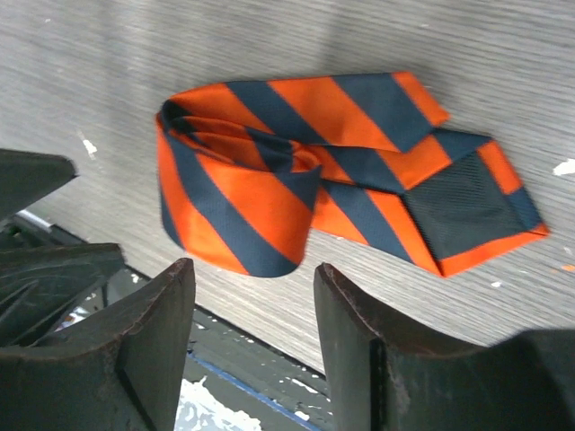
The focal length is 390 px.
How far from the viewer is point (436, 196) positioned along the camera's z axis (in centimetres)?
17.8

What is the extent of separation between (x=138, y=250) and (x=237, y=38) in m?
0.19

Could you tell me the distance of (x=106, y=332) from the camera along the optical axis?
0.07 metres

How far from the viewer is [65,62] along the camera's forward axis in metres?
0.24

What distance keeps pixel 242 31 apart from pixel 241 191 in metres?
0.08

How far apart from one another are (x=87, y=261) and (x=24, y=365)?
125 mm

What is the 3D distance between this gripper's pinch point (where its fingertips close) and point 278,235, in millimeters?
26

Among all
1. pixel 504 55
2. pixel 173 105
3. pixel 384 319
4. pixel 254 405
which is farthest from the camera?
pixel 254 405

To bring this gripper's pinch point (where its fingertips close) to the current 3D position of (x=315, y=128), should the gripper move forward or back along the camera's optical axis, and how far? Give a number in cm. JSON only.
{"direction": "forward", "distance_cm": 3.4}

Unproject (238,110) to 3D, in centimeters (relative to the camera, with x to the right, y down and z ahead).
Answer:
(-2.5, -5.3, 19.5)

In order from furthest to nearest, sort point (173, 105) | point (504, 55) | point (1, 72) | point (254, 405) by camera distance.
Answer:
point (254, 405) → point (1, 72) → point (173, 105) → point (504, 55)

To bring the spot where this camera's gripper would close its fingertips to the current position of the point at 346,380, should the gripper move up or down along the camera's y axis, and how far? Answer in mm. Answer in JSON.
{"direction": "down", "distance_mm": 18}

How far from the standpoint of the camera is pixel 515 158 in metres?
0.16

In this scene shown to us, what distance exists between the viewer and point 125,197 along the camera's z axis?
0.922ft

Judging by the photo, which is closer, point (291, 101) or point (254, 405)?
point (291, 101)

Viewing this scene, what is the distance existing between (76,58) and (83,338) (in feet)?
0.75

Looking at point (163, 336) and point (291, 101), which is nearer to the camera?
point (163, 336)

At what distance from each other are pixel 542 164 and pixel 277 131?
11.3 cm

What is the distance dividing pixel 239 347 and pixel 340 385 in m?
0.23

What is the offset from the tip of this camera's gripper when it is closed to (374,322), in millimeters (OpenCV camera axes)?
(32, 3, -63)

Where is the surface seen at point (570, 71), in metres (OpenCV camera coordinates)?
(0.099, -0.051, 0.143)

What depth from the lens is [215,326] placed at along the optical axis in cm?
30.8

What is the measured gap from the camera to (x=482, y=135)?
16.3 centimetres

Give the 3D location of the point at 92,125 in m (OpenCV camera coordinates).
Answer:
(-0.135, -0.063, 0.260)

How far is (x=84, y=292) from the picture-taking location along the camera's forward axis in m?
0.16

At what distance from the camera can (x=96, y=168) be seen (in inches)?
11.01

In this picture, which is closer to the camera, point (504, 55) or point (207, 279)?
point (504, 55)
